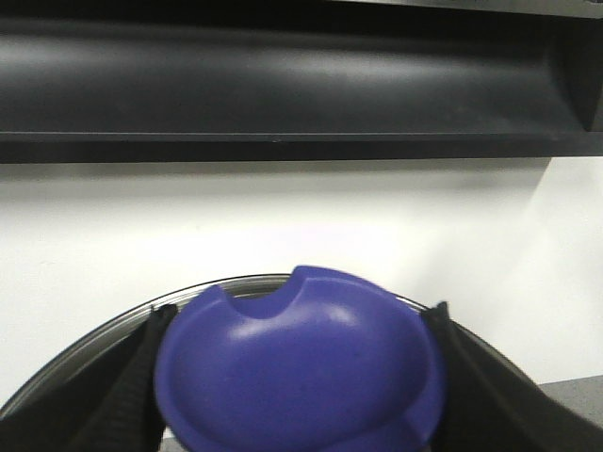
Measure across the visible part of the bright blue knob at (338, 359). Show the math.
Actual span ≈ 5.4 cm
Endpoints: (157, 359), (441, 359)
Span in the image = 441 - 157 = 284 px
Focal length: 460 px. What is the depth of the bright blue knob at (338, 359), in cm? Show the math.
Distance = focal length * actual span / span in the image = 460 * 5.4 / 284 = 8.7 cm
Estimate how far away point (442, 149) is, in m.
0.395
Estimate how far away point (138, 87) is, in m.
0.354
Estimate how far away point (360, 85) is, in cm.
39.9
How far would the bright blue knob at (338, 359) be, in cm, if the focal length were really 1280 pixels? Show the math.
Distance = focal length * actual span / span in the image = 1280 * 5.4 / 284 = 24.3 cm
